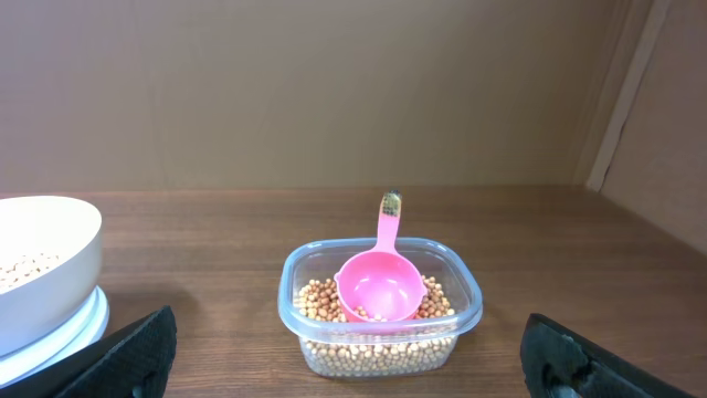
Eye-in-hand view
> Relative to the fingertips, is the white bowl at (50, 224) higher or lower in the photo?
higher
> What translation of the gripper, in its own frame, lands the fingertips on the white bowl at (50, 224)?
left: 29.2 cm, then down: 9.5 cm, then forward: 22.8 cm
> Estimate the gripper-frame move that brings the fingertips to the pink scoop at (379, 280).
right: 2.6 cm, then down: 13.6 cm, then forward: 20.0 cm
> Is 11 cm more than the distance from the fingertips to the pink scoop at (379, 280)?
no
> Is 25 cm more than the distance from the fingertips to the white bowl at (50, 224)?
no
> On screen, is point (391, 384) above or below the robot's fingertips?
below
